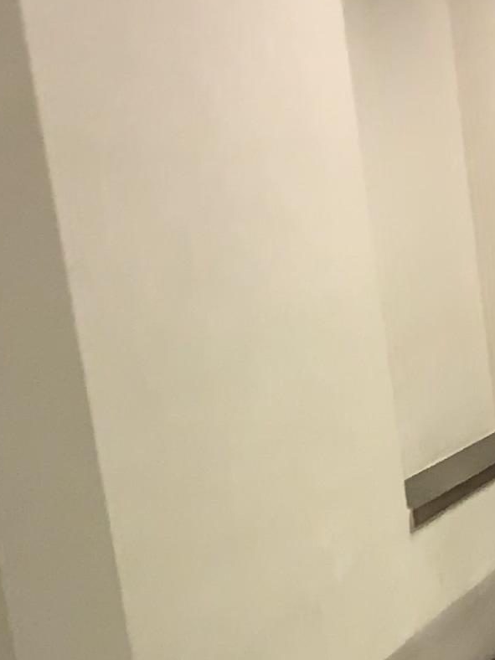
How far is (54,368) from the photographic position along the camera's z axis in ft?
9.25

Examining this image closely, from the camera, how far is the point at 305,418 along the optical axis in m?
3.69

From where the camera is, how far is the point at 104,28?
301cm

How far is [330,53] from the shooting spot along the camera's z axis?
13.6 ft

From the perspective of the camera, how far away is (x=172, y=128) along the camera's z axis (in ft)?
10.6

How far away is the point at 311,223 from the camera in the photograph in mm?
3876

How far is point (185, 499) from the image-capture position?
312 centimetres

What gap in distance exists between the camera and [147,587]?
116 inches

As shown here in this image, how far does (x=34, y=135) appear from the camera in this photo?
9.19 ft

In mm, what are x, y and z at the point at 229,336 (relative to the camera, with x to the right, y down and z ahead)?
(-45, 17, 3377)
